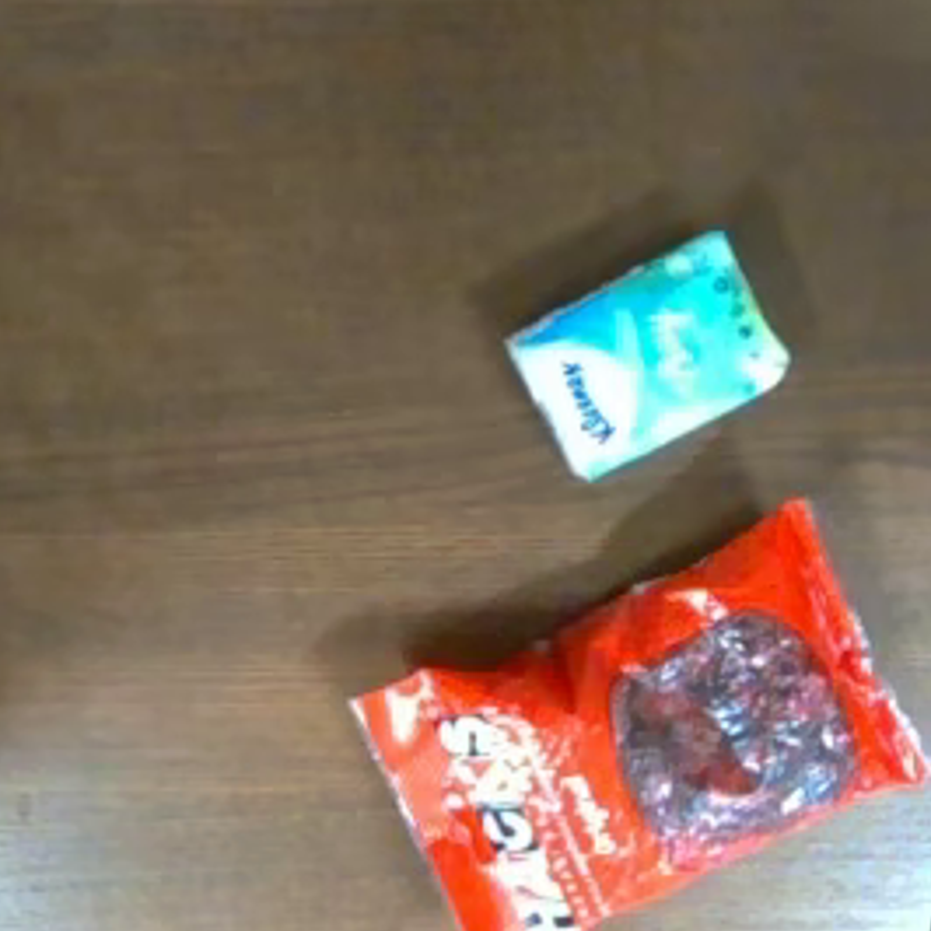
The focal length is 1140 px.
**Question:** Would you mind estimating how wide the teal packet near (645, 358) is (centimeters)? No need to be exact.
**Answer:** Probably around 5 centimeters.

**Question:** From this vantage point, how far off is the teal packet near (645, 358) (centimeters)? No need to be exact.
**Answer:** Somewhere near 36 centimeters.

